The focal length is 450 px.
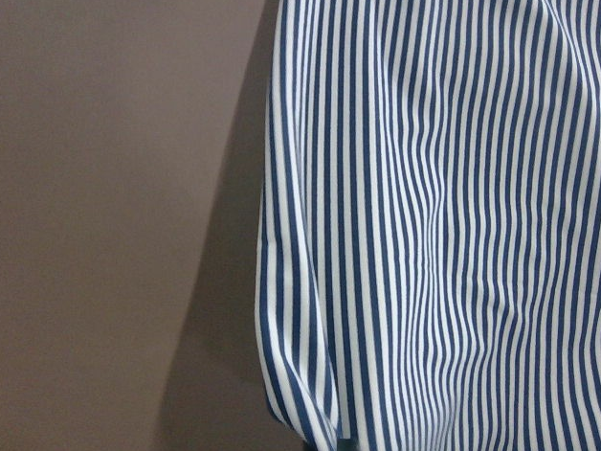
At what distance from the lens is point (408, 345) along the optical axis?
0.718ft

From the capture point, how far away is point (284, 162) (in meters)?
0.202

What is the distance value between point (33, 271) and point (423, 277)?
0.188m

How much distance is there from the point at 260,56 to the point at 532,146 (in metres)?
0.162

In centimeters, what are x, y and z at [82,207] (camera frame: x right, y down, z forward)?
(-10.2, -0.9, 20.8)

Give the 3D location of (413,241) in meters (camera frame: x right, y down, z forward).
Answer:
(0.058, 0.008, 0.226)

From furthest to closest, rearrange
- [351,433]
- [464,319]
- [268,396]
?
[464,319]
[351,433]
[268,396]

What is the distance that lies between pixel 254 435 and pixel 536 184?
0.208 m

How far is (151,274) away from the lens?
0.213m

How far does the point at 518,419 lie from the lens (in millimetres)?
246

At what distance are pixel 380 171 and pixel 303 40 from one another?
0.075m

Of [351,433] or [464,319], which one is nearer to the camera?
[351,433]

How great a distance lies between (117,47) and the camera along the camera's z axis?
0.677ft

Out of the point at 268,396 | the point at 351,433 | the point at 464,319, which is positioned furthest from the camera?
the point at 464,319

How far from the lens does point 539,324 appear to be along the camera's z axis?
253mm

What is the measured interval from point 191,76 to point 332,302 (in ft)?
0.413

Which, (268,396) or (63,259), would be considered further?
(63,259)

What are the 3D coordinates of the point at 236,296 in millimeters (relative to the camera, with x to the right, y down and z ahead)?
(-31, 35, 218)

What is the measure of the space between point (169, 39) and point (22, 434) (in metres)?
0.197

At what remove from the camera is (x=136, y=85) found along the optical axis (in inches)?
8.20

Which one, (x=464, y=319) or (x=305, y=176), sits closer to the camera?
(x=305, y=176)

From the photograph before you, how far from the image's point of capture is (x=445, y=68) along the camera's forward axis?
24.5 cm

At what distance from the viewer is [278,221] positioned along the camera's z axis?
0.645ft
